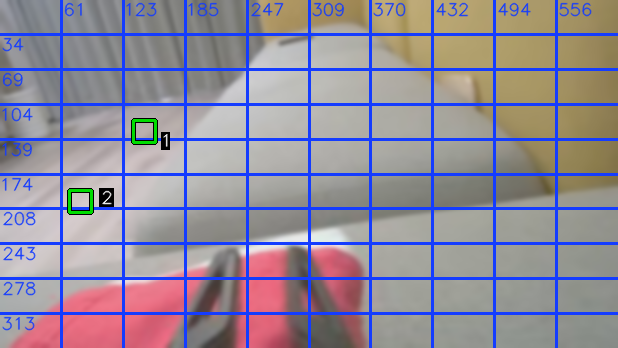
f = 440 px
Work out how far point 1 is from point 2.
1.06 m
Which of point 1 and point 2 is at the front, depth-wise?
point 2
